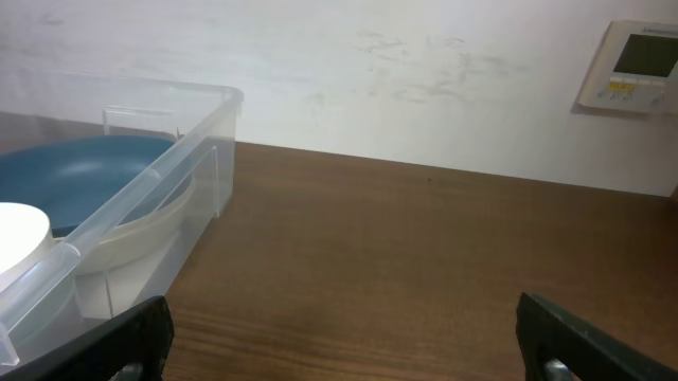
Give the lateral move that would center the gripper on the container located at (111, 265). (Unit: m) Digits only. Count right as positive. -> -0.162
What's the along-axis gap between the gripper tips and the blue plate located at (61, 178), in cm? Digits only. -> 28.6
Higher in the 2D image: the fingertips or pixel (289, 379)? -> the fingertips
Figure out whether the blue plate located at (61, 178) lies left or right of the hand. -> left
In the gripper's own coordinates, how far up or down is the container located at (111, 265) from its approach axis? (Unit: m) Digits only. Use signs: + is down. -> 0.081
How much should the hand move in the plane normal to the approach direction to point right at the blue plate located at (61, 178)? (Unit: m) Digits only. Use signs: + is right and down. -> (-0.316, 0.079)
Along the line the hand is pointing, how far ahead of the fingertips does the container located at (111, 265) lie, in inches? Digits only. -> 5.0
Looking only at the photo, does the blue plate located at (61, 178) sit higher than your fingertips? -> yes
